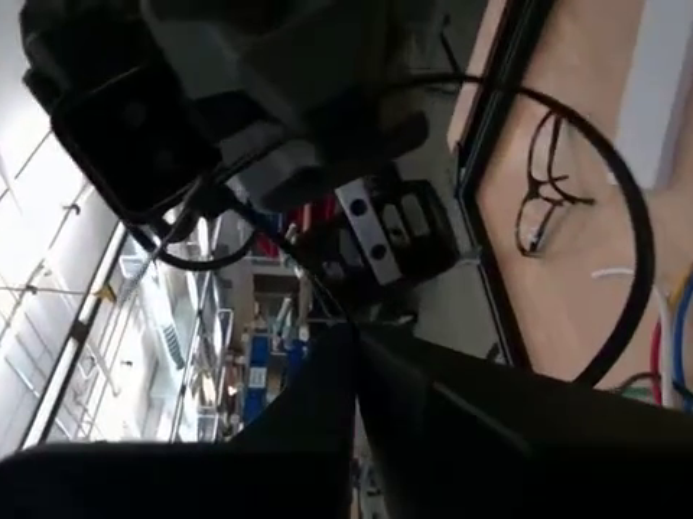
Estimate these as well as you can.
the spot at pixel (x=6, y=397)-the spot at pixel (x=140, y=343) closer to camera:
the spot at pixel (x=6, y=397)
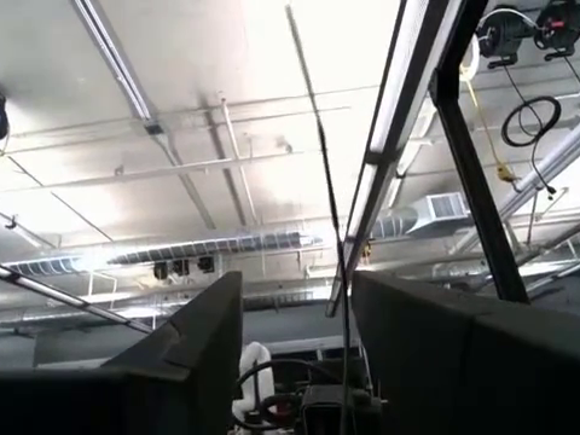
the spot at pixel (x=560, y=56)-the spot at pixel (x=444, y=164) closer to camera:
the spot at pixel (x=560, y=56)
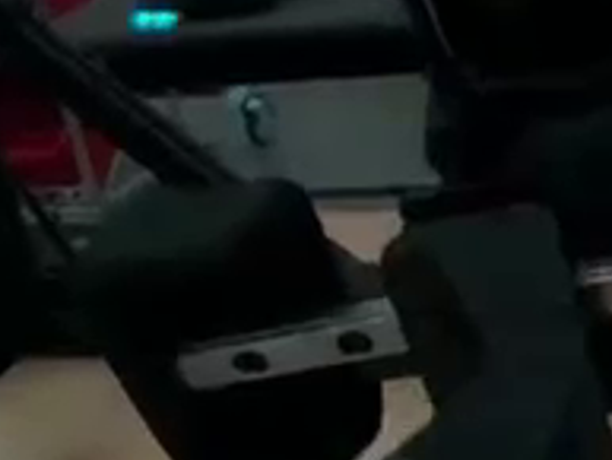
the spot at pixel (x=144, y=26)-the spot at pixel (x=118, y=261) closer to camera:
the spot at pixel (x=118, y=261)
